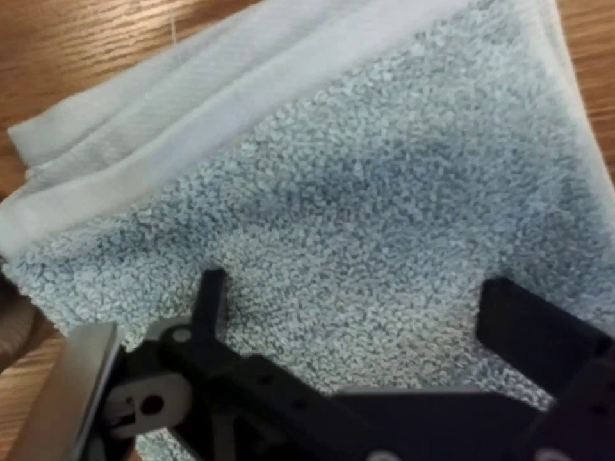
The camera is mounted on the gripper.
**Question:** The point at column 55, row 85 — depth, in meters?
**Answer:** Around 0.161 meters.

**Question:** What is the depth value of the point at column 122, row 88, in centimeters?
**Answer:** Around 15.5 centimeters.

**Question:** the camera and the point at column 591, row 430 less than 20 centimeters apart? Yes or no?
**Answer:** Yes.

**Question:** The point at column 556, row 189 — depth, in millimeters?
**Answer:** Around 150 millimeters.

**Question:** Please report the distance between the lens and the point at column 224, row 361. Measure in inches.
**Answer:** Around 3.9 inches.

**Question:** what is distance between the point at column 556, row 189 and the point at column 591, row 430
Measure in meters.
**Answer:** Around 0.090 meters.

